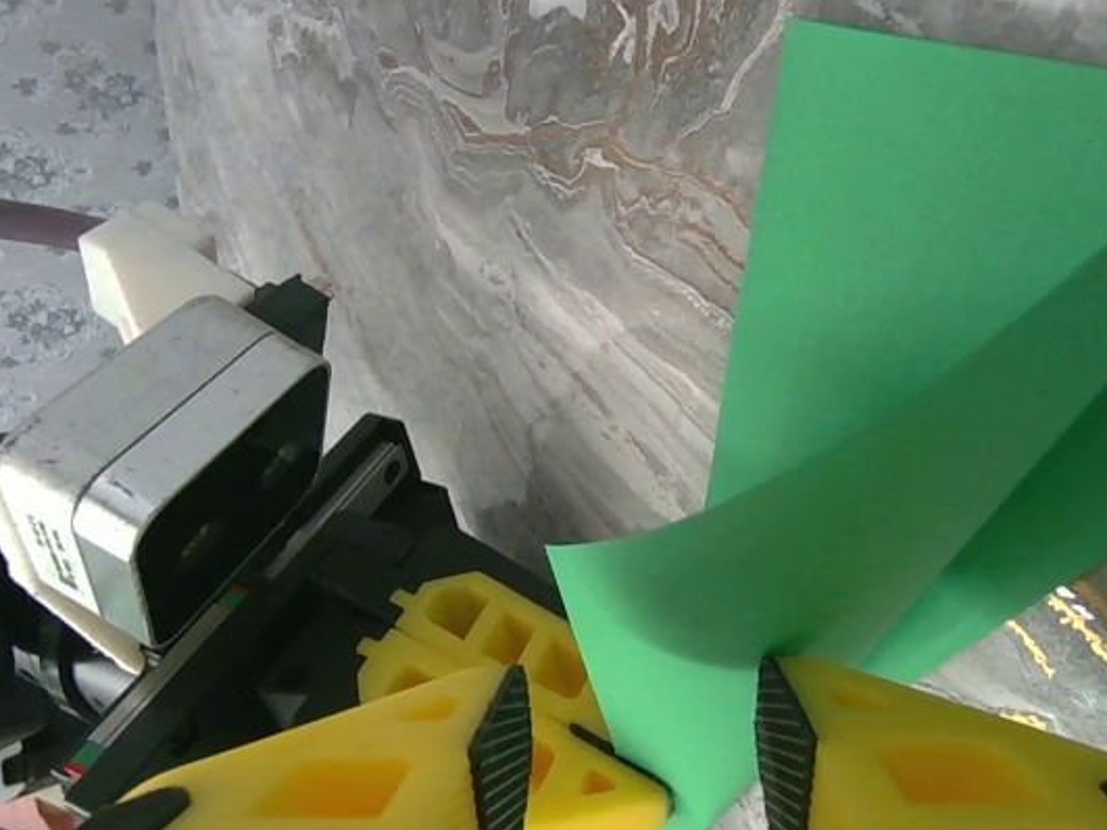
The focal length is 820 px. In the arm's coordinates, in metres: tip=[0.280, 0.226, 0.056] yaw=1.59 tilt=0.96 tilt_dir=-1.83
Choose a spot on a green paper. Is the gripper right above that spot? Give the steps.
Green paper: pixel (999, 238)
Going straight down, the gripper lands at: (714, 667)
Gap right in the image ≈ 0.014 m
Gap up in the image ≈ 0.051 m
Image right, in the arm's axes = (cos(yaw), sin(yaw)) = (cos(1.59), sin(1.59)) = (-0.019, 1.000)
Image up, in the arm's axes = (-sin(yaw), cos(yaw)) = (-1.000, -0.019)
Move = gap right × image right + gap up × image up = 0.014 × (-0.019, 1.000) + 0.051 × (-1.000, -0.019) = (-0.051, 0.013) m
New position = tip + move = (0.280, 0.226) + (-0.051, 0.013) = (0.229, 0.239) m
Length of the move = √((-0.051)² + 0.013²) = 0.053 m
Lined up (within 0.02 m)? 0.053 ≥ 0.02, so no
